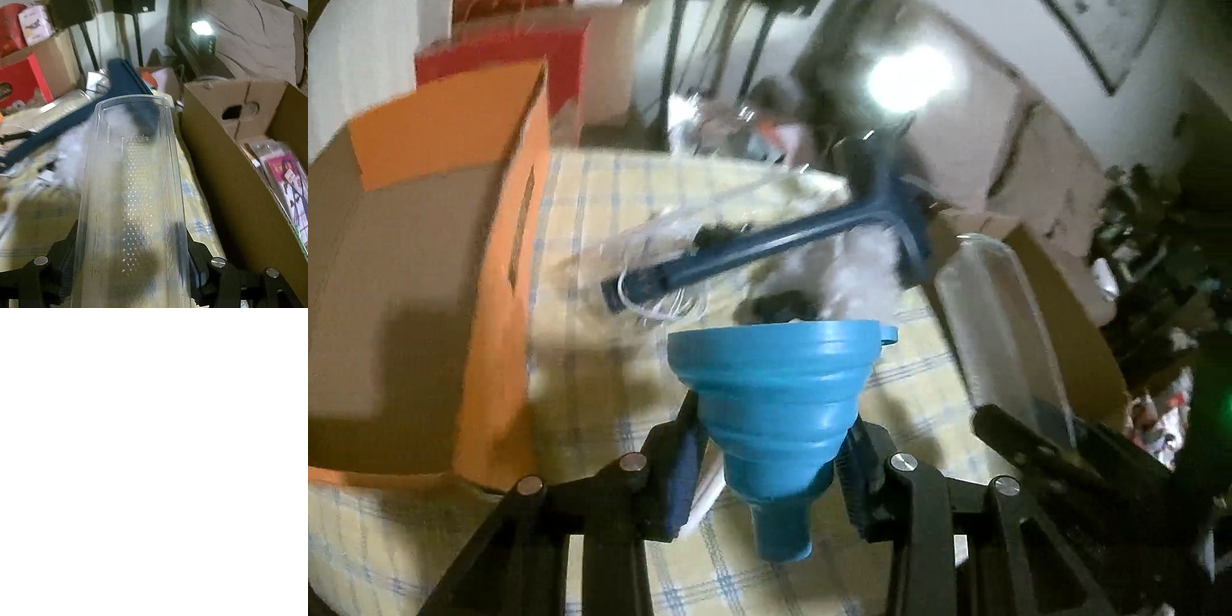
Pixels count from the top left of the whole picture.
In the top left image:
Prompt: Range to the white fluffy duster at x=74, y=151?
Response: Maybe 19.0 centimetres.

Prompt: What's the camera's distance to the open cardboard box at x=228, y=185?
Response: I'd say 20.4 centimetres.

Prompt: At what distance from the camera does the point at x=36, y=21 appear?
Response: Around 51.1 centimetres.

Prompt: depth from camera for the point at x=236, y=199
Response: I'd say 19.2 centimetres.

